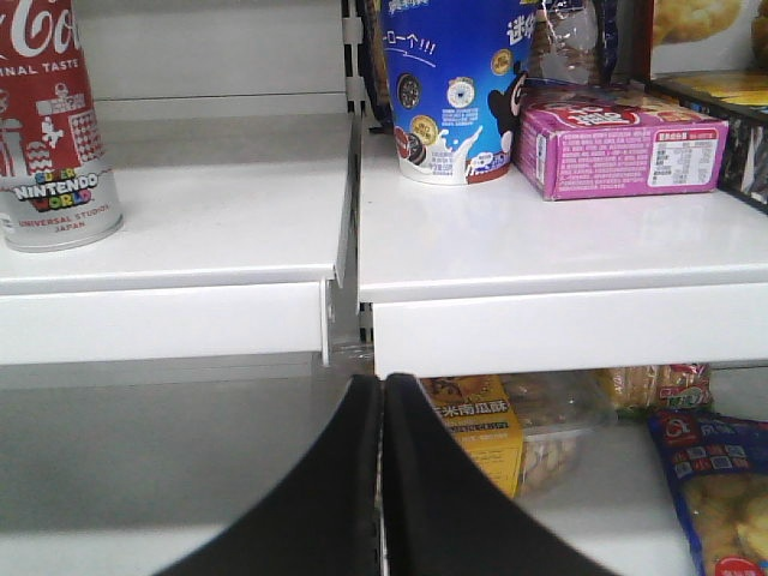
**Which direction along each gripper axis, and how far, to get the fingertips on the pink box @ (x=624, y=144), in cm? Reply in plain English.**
In the gripper's frame, the offset from the fingertips to the pink box @ (x=624, y=144) is 11.9 cm to the right, 2.3 cm up and 19.0 cm forward.

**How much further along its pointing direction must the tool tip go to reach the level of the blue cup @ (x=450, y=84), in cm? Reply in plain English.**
Looking down the gripper's axis, the fingertips are behind the blue cup @ (x=450, y=84) by 22.3 cm.

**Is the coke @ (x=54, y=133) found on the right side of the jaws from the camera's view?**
No

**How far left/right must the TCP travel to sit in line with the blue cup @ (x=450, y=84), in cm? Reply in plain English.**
The lateral move that lines the hand up with the blue cup @ (x=450, y=84) is 3.7 cm to the right.

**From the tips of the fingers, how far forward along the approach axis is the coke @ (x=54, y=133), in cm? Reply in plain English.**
The along-axis distance from the fingertips to the coke @ (x=54, y=133) works out to 15.7 cm.

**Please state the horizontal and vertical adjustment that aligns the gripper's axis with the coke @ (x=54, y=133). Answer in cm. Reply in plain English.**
To line the gripper up with the coke @ (x=54, y=133) in its own frame, it should move 13.9 cm to the left and 3.4 cm up.

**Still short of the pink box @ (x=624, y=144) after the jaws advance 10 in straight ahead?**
No

